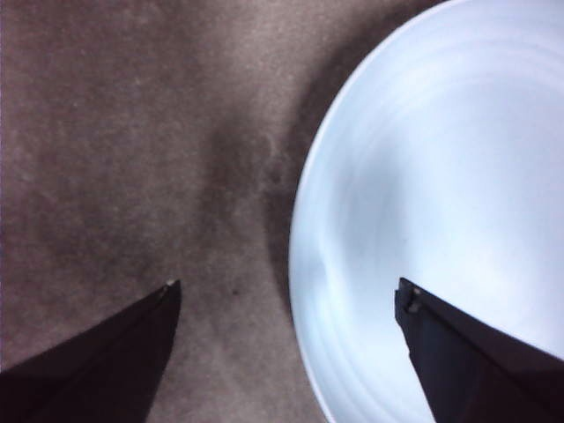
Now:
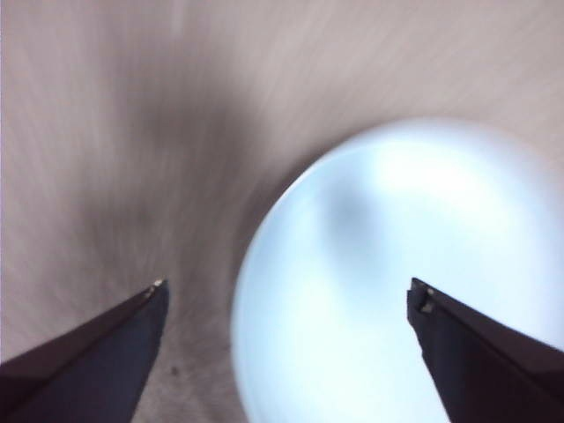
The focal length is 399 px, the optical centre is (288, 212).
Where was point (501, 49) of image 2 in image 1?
out of view
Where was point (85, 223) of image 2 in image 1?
[9, 105]
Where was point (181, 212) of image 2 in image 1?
[161, 99]
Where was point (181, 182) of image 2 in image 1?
[160, 52]
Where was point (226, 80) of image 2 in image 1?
out of view
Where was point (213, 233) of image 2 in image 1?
[211, 134]
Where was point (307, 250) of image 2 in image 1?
[346, 166]
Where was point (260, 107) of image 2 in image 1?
out of view
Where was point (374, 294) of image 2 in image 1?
[429, 230]
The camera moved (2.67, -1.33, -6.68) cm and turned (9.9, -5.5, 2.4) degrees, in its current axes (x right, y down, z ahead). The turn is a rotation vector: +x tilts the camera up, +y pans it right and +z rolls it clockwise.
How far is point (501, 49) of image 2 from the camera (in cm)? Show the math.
Match in image 1: out of view, so can't triangulate
Depth by eye ≈ 26.5 cm
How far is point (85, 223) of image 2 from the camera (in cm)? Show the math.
Match in image 1: (9, 105)
Lens distortion: small
With the camera's turn undone = (9, 105) rotated by (-9.9, 5.5, -2.4) degrees = (67, 190)
Parallax in y = 190 - 223 = -33 px
Pixels from centre = 190 - 212 = -22 px
Depth = (focal length · move down - pixels from centre · move ahead) / parallax = (399 · (-1.33) - (-22) · (-6.68)) / (-33) = (-530.67 - 146.96) / (-33) = -677.63 / (-33) = 20.5 cm
